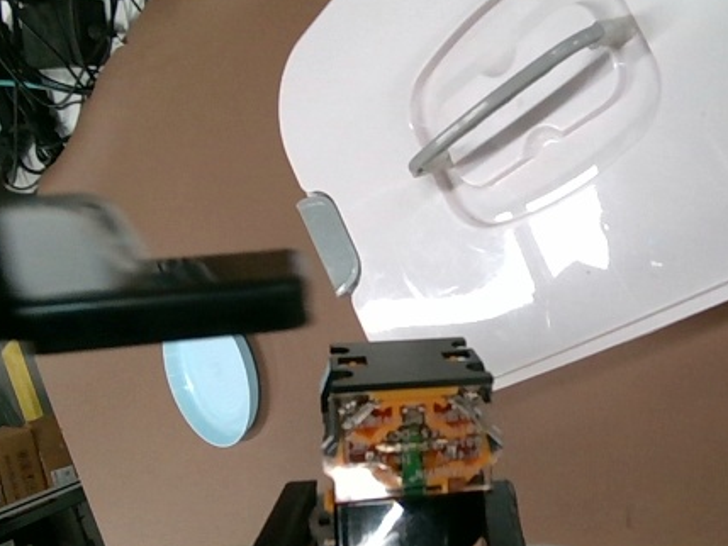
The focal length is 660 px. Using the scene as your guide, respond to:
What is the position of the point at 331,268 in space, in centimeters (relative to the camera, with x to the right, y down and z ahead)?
(-1.8, -0.2, 39.9)

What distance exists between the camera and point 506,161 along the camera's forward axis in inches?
12.33

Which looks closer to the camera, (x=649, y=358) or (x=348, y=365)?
(x=348, y=365)

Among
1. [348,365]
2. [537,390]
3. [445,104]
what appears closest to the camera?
[348,365]

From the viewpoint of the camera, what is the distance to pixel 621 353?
443 millimetres

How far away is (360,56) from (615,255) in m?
0.180

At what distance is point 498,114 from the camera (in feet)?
1.020

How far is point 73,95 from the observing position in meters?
0.957

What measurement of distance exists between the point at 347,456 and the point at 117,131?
0.844 m

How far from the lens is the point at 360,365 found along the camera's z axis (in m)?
0.148

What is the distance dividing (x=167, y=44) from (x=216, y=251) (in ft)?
0.789

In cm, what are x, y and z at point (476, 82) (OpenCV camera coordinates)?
(5.5, -9.4, 31.9)

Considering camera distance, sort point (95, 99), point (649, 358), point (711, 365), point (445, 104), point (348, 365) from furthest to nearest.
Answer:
point (95, 99) → point (649, 358) → point (711, 365) → point (445, 104) → point (348, 365)

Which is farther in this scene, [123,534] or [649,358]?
[123,534]

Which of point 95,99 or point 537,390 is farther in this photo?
point 95,99

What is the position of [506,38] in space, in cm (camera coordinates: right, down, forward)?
(6.7, -11.1, 30.3)

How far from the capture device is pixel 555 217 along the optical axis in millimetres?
299

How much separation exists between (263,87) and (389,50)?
337 mm

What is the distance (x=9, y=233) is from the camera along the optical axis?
16.0 centimetres

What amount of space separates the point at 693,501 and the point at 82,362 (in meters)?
0.963

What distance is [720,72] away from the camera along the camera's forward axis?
0.236 meters

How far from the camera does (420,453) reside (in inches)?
5.22

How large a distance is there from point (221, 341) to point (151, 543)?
1.538ft
